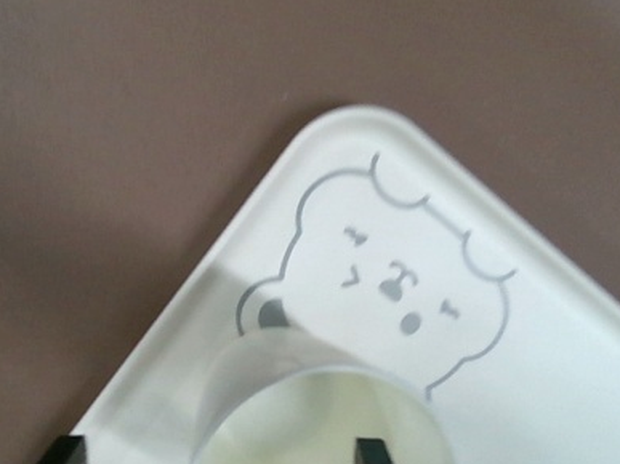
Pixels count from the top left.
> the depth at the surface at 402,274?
Around 24.9 cm
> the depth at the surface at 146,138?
Around 22.6 cm
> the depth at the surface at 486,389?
Around 26.2 cm
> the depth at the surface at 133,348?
Around 23.1 cm
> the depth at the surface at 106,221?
Around 22.5 cm
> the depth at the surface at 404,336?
Around 25.2 cm
